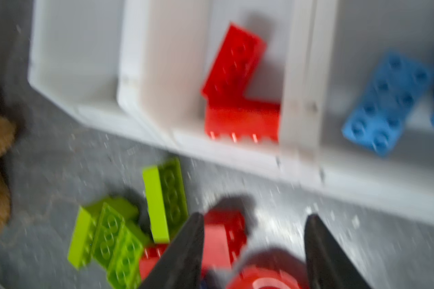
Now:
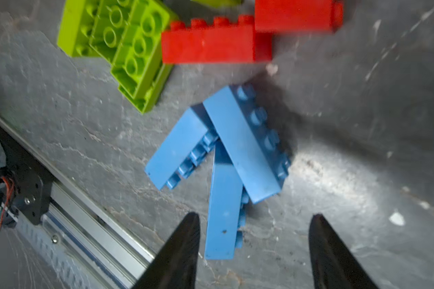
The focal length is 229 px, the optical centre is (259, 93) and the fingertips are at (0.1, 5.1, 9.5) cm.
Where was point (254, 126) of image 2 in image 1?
out of view
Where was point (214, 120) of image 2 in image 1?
out of view
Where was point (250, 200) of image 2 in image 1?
out of view
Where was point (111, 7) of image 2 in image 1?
[105, 230]
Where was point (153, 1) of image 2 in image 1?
[132, 233]
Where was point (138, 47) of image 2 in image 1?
[125, 261]
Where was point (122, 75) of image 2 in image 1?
[115, 280]
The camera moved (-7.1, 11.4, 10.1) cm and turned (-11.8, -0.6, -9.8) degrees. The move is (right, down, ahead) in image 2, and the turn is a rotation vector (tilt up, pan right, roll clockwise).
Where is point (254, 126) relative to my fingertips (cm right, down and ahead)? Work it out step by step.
In image 1: out of view, so can't triangulate
Estimated depth ≈ 13.1 cm
Right of the camera = (x - centre x) * depth / focal length = (254 - 259) * 13.1 / 229 = -0.3 cm
Down from the camera = (y - centre y) * depth / focal length = (126 - 93) * 13.1 / 229 = 1.9 cm
From the fingertips = (right, down, depth) - fingertips = (-0.3, 1.9, 13.1) - (0.1, 5.1, 9.5) = (-0.4, -3.2, 3.6) cm
Between the fingers? no
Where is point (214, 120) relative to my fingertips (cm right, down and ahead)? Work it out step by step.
In image 1: out of view, so can't triangulate
Estimated depth ≈ 13.4 cm
Right of the camera = (x - centre x) * depth / focal length = (214 - 259) * 13.4 / 229 = -2.6 cm
Down from the camera = (y - centre y) * depth / focal length = (120 - 93) * 13.4 / 229 = 1.6 cm
From the fingertips = (right, down, depth) - fingertips = (-2.6, 1.6, 13.4) - (0.1, 5.1, 9.5) = (-2.7, -3.5, 3.9) cm
Between the fingers? no
